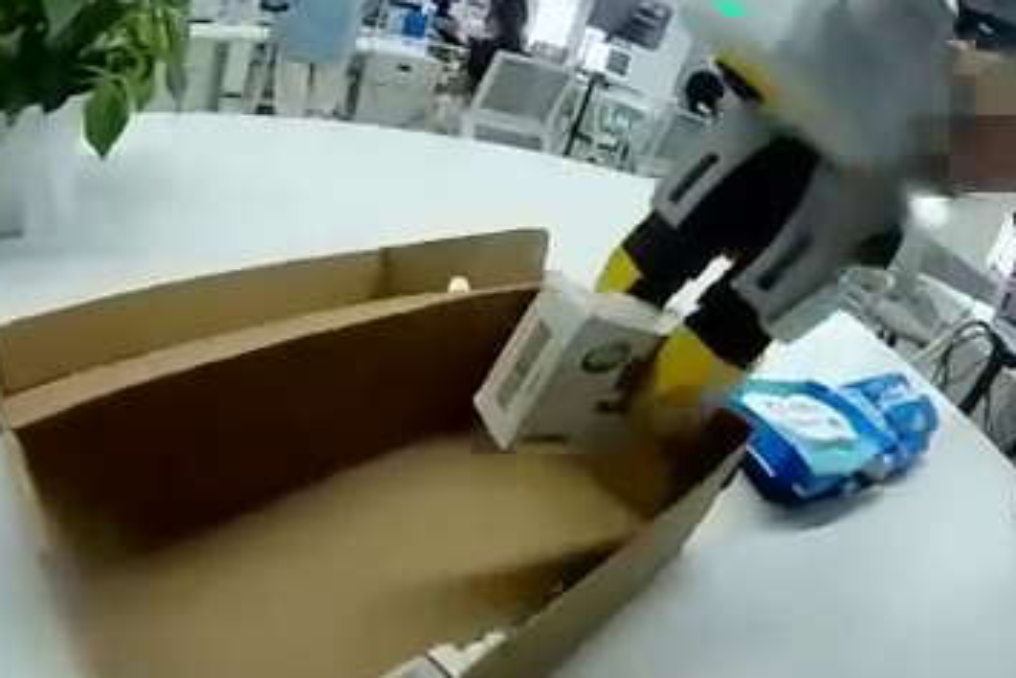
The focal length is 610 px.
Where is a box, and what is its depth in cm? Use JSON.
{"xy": [584, 346], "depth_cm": 20.9}
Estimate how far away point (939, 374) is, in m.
0.993
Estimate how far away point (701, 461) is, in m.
0.316
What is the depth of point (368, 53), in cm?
245.5
